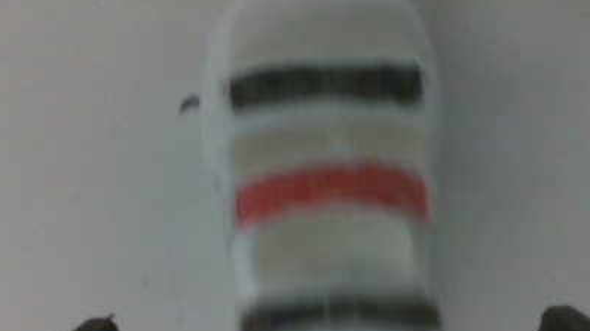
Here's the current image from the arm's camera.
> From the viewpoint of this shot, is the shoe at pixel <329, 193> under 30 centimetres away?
Yes
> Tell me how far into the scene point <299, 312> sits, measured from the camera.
14.2 centimetres
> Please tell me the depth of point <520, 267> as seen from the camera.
17.9 centimetres
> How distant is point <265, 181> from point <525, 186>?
7.3 centimetres
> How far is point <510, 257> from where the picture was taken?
17.8 centimetres
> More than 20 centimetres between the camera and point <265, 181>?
No
